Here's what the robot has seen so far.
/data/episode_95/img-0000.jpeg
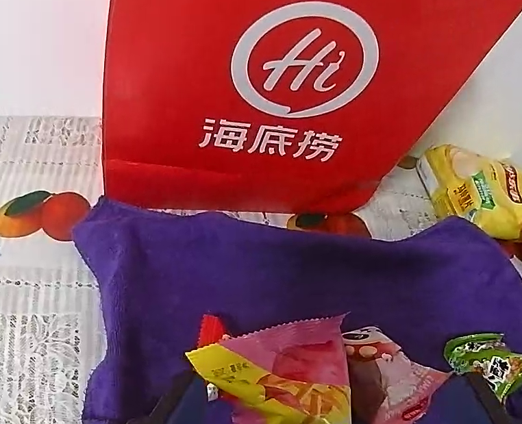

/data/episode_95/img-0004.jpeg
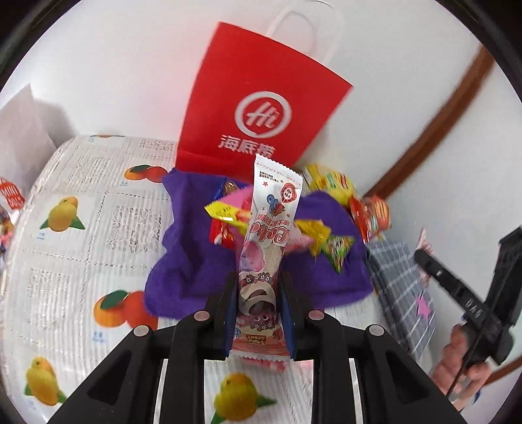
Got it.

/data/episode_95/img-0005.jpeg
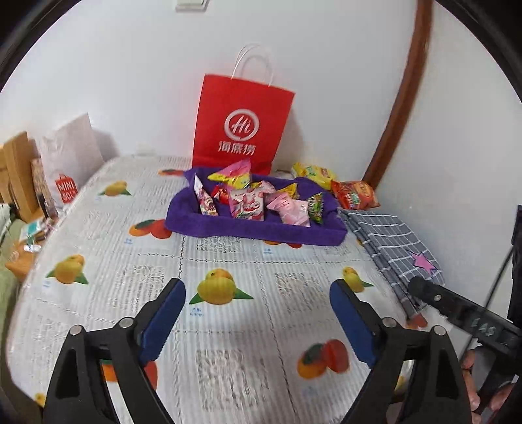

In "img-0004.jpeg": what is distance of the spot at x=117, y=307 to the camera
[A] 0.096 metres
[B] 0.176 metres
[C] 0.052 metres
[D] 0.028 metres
B
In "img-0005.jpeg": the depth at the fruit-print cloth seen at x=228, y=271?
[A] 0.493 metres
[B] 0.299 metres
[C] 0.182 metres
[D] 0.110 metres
B
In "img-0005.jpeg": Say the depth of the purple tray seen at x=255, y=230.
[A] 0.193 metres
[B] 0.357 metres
B
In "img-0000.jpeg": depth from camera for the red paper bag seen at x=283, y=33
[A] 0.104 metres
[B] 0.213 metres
B
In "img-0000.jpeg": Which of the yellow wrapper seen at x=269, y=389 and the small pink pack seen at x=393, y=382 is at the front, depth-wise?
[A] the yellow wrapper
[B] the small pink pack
A
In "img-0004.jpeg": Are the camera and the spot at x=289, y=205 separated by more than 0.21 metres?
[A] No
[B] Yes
A
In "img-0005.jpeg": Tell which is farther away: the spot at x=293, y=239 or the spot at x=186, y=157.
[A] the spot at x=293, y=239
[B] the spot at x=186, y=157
B
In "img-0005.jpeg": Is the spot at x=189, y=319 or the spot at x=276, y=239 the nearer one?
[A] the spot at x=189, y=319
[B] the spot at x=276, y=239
A
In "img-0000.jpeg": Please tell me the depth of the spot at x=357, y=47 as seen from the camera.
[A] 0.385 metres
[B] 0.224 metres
B
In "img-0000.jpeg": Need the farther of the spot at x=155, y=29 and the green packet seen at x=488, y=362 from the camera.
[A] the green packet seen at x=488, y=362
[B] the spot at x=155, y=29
A
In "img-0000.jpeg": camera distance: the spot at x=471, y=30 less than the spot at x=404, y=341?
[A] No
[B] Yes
B
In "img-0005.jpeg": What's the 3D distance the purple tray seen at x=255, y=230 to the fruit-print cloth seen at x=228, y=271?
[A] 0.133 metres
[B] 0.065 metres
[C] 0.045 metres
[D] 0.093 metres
D
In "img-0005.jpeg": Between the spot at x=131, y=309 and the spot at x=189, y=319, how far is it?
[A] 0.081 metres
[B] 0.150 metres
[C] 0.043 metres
A
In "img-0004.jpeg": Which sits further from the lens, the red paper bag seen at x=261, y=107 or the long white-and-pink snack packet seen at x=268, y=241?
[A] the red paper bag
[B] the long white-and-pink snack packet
A
